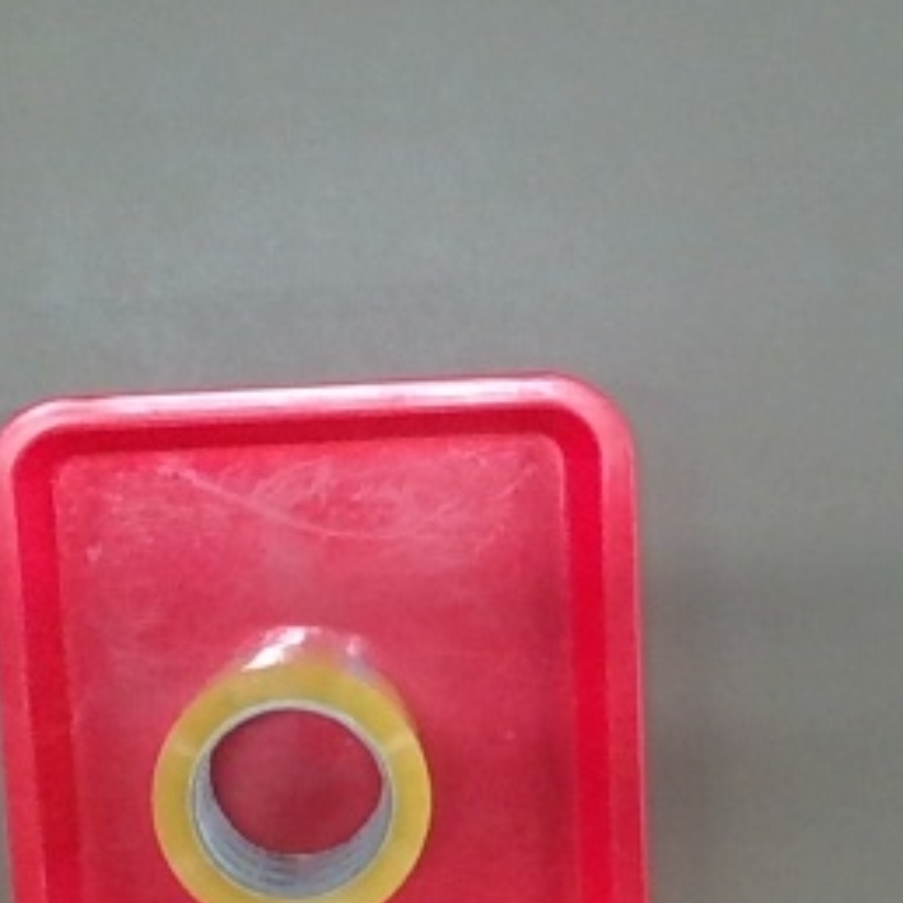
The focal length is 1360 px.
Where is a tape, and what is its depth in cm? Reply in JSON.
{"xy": [264, 890], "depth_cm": 54.6}
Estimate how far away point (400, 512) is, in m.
0.576
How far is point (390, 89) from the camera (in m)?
0.560
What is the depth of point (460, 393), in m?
0.548
